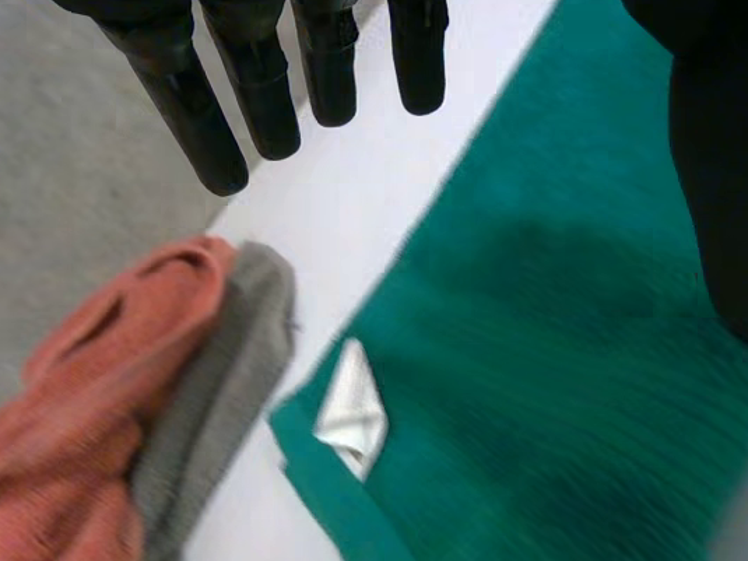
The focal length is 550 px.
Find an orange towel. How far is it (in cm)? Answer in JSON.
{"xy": [60, 522], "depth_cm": 23.5}
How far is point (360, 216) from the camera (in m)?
0.357
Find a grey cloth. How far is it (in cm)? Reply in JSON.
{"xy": [225, 386], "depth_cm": 30.8}
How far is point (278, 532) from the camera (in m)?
0.238
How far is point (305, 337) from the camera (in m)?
0.316
